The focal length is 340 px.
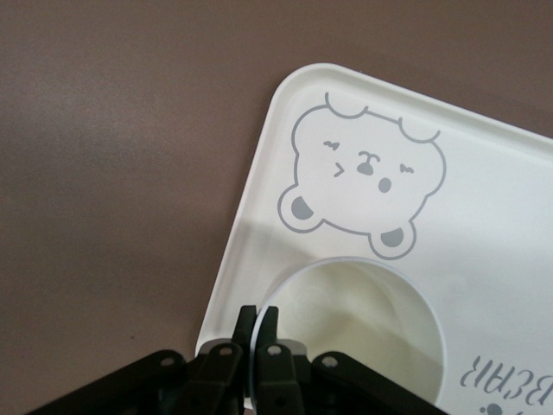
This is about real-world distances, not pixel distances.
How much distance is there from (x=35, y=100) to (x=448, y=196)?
0.893ft

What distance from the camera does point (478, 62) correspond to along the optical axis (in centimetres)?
21.8

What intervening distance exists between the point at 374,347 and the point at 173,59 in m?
0.211

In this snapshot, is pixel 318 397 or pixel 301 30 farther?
pixel 301 30

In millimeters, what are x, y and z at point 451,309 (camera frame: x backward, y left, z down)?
(-226, -117, 67)

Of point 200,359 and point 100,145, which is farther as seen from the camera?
point 100,145

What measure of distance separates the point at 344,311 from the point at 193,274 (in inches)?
3.91

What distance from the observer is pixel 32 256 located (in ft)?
0.708

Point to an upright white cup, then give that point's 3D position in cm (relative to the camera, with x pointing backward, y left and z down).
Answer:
(363,321), at (-19.6, -4.9, 6.5)

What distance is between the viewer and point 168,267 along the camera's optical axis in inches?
8.64

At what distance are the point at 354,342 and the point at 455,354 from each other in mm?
86

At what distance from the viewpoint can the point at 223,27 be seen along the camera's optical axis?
211 mm

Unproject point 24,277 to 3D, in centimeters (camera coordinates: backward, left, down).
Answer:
(-21.7, 16.6, 4.4)

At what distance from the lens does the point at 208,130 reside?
21.5cm

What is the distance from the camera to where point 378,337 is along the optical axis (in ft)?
0.603

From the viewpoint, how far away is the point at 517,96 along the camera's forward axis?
0.220 metres

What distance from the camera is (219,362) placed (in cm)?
11.3
